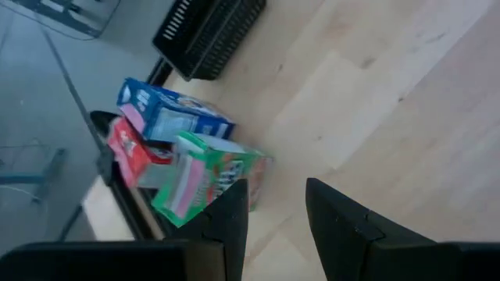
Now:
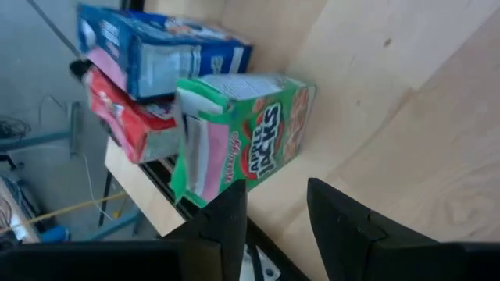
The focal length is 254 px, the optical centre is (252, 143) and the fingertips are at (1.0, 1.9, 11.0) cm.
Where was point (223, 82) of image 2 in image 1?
[208, 138]
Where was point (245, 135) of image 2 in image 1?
[214, 174]
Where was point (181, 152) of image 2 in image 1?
[169, 177]
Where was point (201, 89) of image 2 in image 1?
[192, 138]
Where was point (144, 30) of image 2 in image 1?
[164, 99]
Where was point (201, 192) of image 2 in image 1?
[175, 209]
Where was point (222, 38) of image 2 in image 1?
[214, 115]
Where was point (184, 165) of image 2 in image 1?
[169, 186]
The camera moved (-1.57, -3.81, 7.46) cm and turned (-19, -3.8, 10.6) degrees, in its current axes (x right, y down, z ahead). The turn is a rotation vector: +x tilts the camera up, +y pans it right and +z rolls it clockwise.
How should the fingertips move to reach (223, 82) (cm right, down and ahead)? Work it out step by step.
In image 1: (208, 138)
Lens distortion: small
Without the rotation = (208, 138) rotated by (19, 3.8, -10.6) degrees = (215, 58)
Parallax in y = 58 - 82 = -24 px
Pixels from centre = 58 - 143 = -85 px
Depth = (focal length × move down - pixels from centre × move ahead) / parallax = (254 × (-3.81) - (-85) × 7.46) / (-24) = (-967.74 - (-634.1)) / (-24) = -333.64 / (-24) = 13.9 cm
Right of the camera = (x - centre x) × depth / focal length = (223 - 252) × 13.9 / 254 = -1.6 cm
Down from the camera = (y - centre y) × depth / focal length = (82 - 143) × 13.9 / 254 = -3.3 cm
Offset = (right, down, depth) - fingertips = (-1.6, -3.3, 13.9) - (1.0, 1.9, 11.0) = (-2.6, -5.2, 2.9) cm
Is that point where the fingertips would close? no
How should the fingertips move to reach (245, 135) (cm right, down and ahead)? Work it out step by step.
In image 1: (214, 174)
Lens distortion: small
Without the rotation = (214, 174) rotated by (19, 3.8, -10.6) degrees = (229, 94)
Parallax in y = 94 - 135 = -41 px
Pixels from centre = 94 - 143 = -49 px
Depth = (focal length × move down - pixels from centre × move ahead) / parallax = (254 × (-3.81) - (-49) × 7.46) / (-41) = (-967.74 - (-365.54)) / (-41) = -602.2 / (-41) = 14.7 cm
Right of the camera = (x - centre x) × depth / focal length = (245 - 252) × 14.7 / 254 = -0.4 cm
Down from the camera = (y - centre y) × depth / focal length = (135 - 143) × 14.7 / 254 = -0.5 cm
Offset = (right, down, depth) - fingertips = (-0.4, -0.5, 14.7) - (1.0, 1.9, 11.0) = (-1.4, -2.4, 3.7) cm
Is that point where the fingertips would close? no
